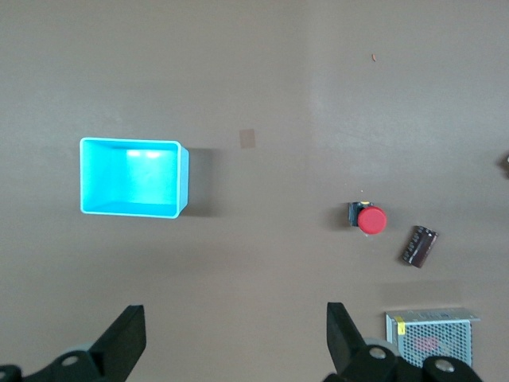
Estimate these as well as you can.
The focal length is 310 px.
Q1. Before the grasp: does the red cap fit within a 5.9 cm grip aperture? Return a boolean.
A1. True

Q2. At what distance from the camera does the red cap appear?
A2. 41.5 cm

